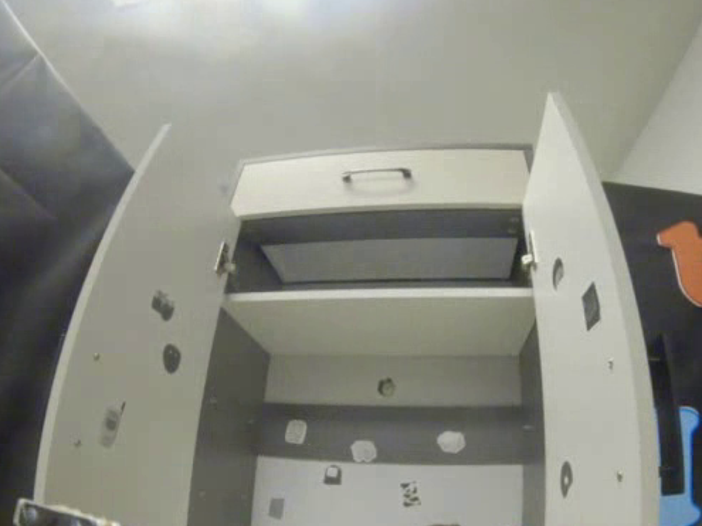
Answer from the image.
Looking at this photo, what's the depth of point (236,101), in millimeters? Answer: Around 2199mm.
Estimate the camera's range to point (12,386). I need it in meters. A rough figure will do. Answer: Around 0.70m.
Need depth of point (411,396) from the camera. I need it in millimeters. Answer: Around 820mm.
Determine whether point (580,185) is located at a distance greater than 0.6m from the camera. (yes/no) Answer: No.
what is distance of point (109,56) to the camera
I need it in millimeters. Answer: Around 1901mm.
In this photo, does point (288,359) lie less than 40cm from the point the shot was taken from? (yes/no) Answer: No.
